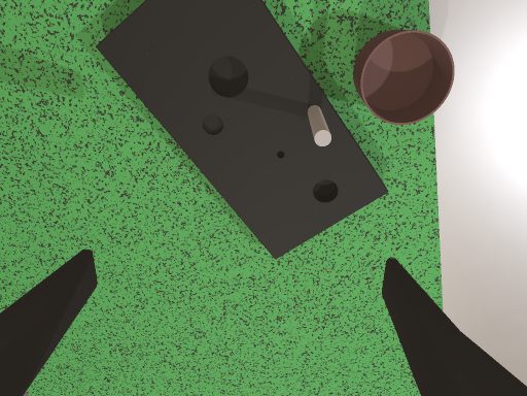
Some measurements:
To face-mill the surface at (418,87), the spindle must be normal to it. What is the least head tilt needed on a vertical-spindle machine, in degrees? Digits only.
1
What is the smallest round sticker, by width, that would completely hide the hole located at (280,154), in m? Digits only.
0.005
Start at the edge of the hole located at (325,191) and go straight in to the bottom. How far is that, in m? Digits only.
0.010
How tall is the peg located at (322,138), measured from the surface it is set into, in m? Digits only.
0.052
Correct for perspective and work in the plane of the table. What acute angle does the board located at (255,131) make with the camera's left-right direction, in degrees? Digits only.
54
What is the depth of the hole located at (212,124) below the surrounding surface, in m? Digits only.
0.003
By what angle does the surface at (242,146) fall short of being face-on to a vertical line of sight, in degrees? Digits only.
0
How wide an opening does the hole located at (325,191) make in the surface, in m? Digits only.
0.016
